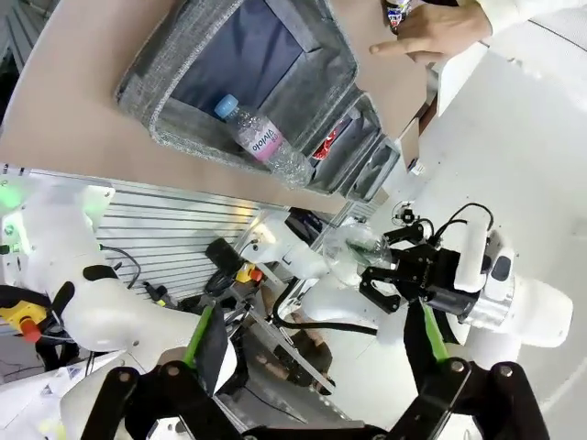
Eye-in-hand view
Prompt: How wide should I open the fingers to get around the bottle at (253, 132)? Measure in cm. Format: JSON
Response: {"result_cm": 5}

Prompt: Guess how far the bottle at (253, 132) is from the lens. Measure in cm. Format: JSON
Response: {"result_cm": 42}

